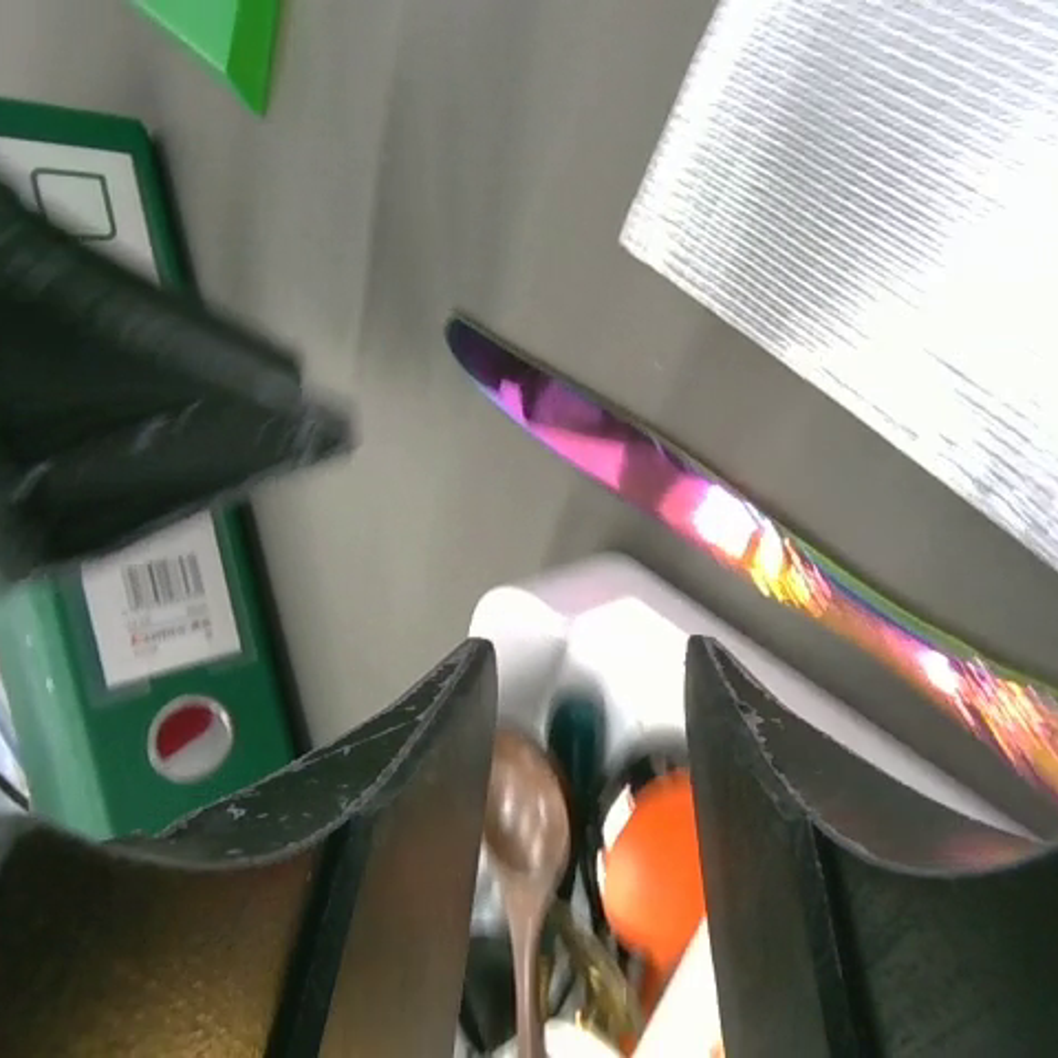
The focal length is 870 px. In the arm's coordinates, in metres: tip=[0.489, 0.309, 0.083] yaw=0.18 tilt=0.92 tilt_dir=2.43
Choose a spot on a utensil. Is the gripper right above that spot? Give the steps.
Utensil: pixel (525, 816)
Spot straight below the gripper: (760, 584)
Offset right in the picture ≈ -0.050 m
Offset up in the picture ≈ -0.065 m
Picture right, in the arm's axes = (cos(yaw), sin(yaw)) = (cos(0.18), sin(0.18)) = (0.984, 0.179)
Picture up, in the arm's axes = (-sin(yaw), cos(yaw)) = (-0.179, 0.984)
Move = offset right × picture right + offset up × picture up = -0.050 × (0.984, 0.179) + (-0.065) × (-0.179, 0.984) = (-0.038, -0.073) m
New position = tip + move = (0.489, 0.309) + (-0.038, -0.073) = (0.451, 0.236) m
Distance to move = √((-0.038)² + (-0.073)²) = 0.082 m
Lined up (within 0.02 m)? 0.082 ≥ 0.02, so no
